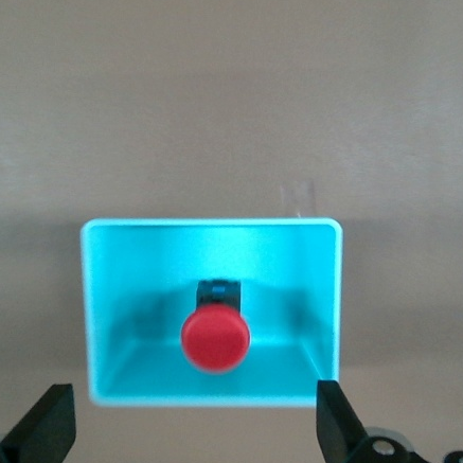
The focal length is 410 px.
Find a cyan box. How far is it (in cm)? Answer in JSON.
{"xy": [146, 266], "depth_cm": 29.8}
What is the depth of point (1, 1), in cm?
28.1
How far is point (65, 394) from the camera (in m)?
0.141
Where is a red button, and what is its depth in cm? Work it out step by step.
Position in the image: (214, 335)
Endpoints: (181, 337), (249, 337)
Size in the image = 249 - 181 = 68 px
Real size ~ 3.6 cm
Depth = focal length * real size / size in the image = 410 * 3.6 / 68 = 21.7 cm
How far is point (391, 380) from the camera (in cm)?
30.7
